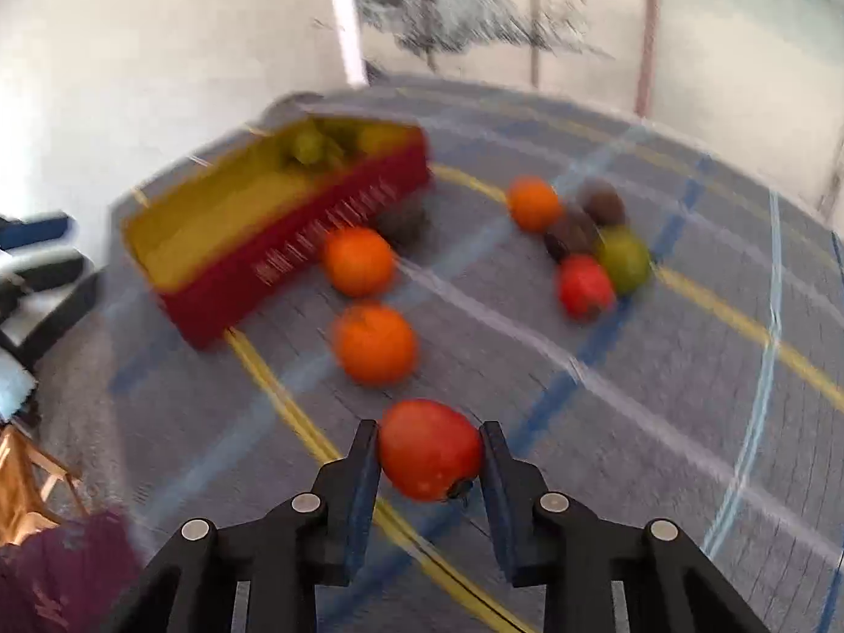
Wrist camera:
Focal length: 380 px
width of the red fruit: 3 cm.
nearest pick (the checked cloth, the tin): The checked cloth.
